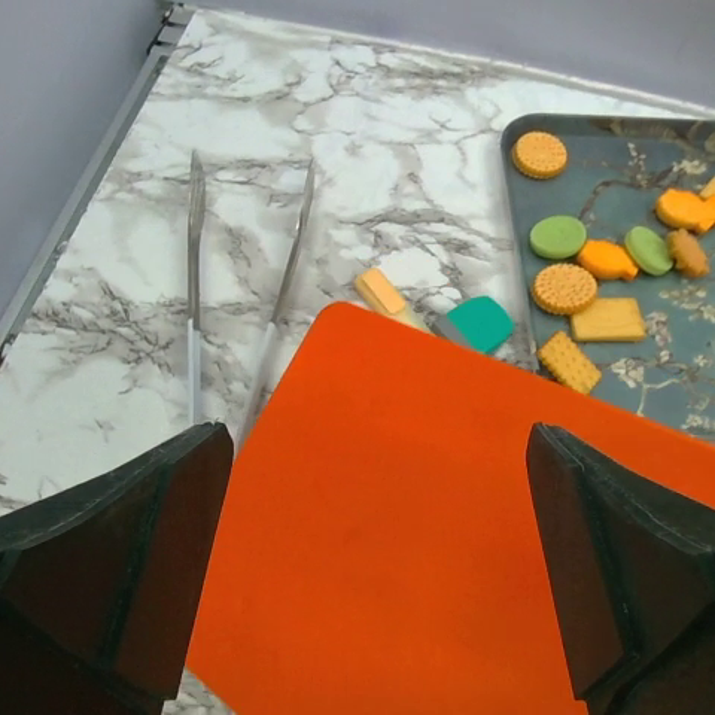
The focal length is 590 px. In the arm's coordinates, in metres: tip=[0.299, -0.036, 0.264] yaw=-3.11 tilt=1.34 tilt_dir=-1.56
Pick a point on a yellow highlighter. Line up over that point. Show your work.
Yellow highlighter: at (374, 286)
Going straight down, the gripper lands at: (362, 531)
Error right in the picture: about 0.006 m
Error up in the picture: about 0.199 m
Picture right, in the arm's axes = (cos(yaw), sin(yaw)) = (cos(-3.11), sin(-3.11)) = (-1.000, -0.032)
Picture up, in the arm's axes = (-sin(yaw), cos(yaw)) = (0.032, -1.000)
Move = error right * picture right + error up * picture up = 0.006 * (-1.000, -0.032) + 0.199 * (0.032, -1.000) = (0.000, -0.199) m
Target = tip + move = (0.299, -0.036) + (0.000, -0.199) = (0.299, -0.235) m
Distance to move = sqrt(0.000^2 + (-0.199)^2) = 0.199 m
Lined up before moving (within 0.02 m)? 0.199 >= 0.02, so no
